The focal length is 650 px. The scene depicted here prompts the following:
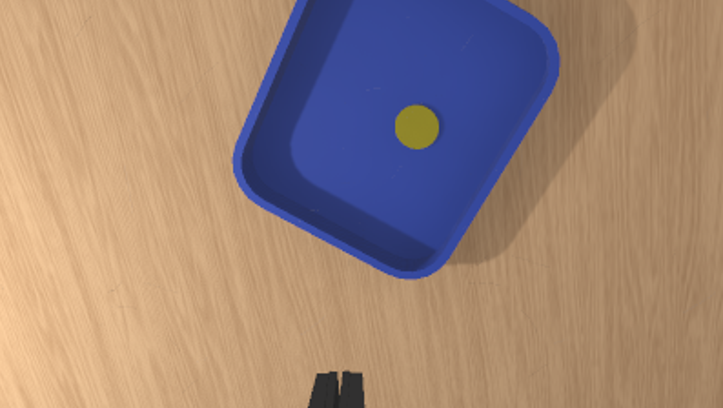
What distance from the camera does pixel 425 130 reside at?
0.381m

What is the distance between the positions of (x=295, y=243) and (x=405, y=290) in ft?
0.253

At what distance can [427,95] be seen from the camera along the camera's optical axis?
1.234ft

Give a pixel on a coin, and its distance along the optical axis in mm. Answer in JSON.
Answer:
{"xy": [416, 126], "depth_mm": 381}

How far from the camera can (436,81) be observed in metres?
0.372

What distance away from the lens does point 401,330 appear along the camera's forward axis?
1.417 feet

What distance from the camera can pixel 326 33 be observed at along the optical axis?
0.376 meters

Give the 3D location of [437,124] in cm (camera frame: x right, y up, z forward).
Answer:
(4.5, 4.6, 37.8)

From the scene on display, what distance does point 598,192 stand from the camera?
0.378 m

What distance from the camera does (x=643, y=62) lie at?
0.351 m

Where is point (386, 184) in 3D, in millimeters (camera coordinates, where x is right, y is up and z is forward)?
(16, 11, 398)

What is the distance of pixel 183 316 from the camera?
459mm

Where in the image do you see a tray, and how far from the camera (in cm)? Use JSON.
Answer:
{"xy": [357, 86], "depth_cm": 38.2}
